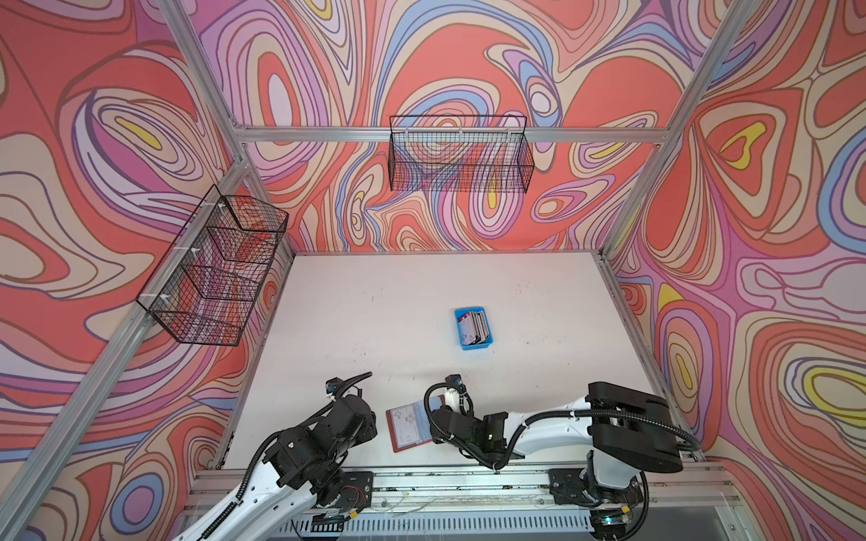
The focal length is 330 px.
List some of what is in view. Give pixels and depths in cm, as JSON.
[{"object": "red leather card holder", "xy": [409, 426], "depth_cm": 82.7}, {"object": "blue plastic tray", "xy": [474, 327], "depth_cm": 98.4}, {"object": "aluminium base rail", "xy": [453, 504], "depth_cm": 73.6}, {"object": "stack of cards in tray", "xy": [474, 330], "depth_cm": 97.6}]
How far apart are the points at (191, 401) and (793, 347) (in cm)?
125.4
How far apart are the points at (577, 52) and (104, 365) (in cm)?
116.6
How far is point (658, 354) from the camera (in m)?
0.994
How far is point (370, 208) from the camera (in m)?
1.139
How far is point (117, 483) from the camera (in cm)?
57.5
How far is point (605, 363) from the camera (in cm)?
95.6
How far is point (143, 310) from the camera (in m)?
0.605
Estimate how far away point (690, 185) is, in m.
0.869
